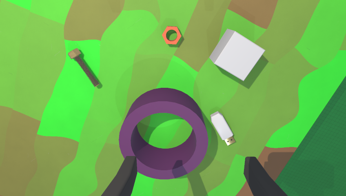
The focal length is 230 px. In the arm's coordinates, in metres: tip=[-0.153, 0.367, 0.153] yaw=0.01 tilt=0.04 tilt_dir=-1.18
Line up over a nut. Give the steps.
Nut: at (170, 41)
Where the gripper would land: (185, 116)
Gap right in the image ≈ -0.016 m
Gap up in the image ≈ 0.077 m
Image right, in the arm's axes = (cos(yaw), sin(yaw)) = (cos(0.01), sin(0.01)) = (1.000, 0.010)
Image up, in the arm's axes = (-sin(yaw), cos(yaw)) = (-0.010, 1.000)
Move = gap right × image right + gap up × image up = -0.016 × (1.000, 0.010) + 0.077 × (-0.010, 1.000) = (-0.017, 0.077) m
Target = tip + move = (-0.153, 0.367) + (-0.017, 0.077) = (-0.170, 0.444) m
Distance to move = √((-0.017)² + 0.077²) = 0.079 m
Lined up before moving (within 0.02 m)? 0.079 ≥ 0.02, so no
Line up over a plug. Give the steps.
Plug: at (222, 127)
Where the gripper would land: (185, 116)
Gap right in the image ≈ 0.052 m
Gap up in the image ≈ -0.034 m
Image right, in the arm's axes = (cos(yaw), sin(yaw)) = (cos(0.01), sin(0.01)) = (1.000, 0.010)
Image up, in the arm's axes = (-sin(yaw), cos(yaw)) = (-0.010, 1.000)
Move = gap right × image right + gap up × image up = 0.052 × (1.000, 0.010) + (-0.034) × (-0.010, 1.000) = (0.052, -0.033) m
Target = tip + move = (-0.153, 0.367) + (0.052, -0.033) = (-0.101, 0.334) m
Distance to move = √(0.052² + (-0.033)²) = 0.062 m
Lined up before moving (within 0.02 m)? 0.062 ≥ 0.02, so no
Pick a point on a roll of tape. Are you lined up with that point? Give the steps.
Roll of tape: at (162, 157)
Where the gripper would land: (185, 116)
Gap right in the image ≈ -0.028 m
Gap up in the image ≈ -0.071 m
Image right, in the arm's axes = (cos(yaw), sin(yaw)) = (cos(0.01), sin(0.01)) = (1.000, 0.010)
Image up, in the arm's axes = (-sin(yaw), cos(yaw)) = (-0.010, 1.000)
Move = gap right × image right + gap up × image up = -0.028 × (1.000, 0.010) + (-0.071) × (-0.010, 1.000) = (-0.027, -0.071) m
Target = tip + move = (-0.153, 0.367) + (-0.027, -0.071) = (-0.180, 0.296) m
Distance to move = √((-0.027)² + (-0.071)²) = 0.076 m
Lined up (within 0.02 m)? 0.076 ≥ 0.02, so no
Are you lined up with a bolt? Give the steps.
Bolt: at (79, 60)
Where the gripper would land: (185, 116)
Gap right in the image ≈ -0.124 m
Gap up in the image ≈ 0.056 m
Image right, in the arm's axes = (cos(yaw), sin(yaw)) = (cos(0.01), sin(0.01)) = (1.000, 0.010)
Image up, in the arm's axes = (-sin(yaw), cos(yaw)) = (-0.010, 1.000)
Move = gap right × image right + gap up × image up = -0.124 × (1.000, 0.010) + 0.056 × (-0.010, 1.000) = (-0.125, 0.055) m
Target = tip + move = (-0.153, 0.367) + (-0.125, 0.055) = (-0.278, 0.422) m
Distance to move = √((-0.125)² + 0.055²) = 0.137 m
Lined up (within 0.02 m)? 0.137 ≥ 0.02, so no
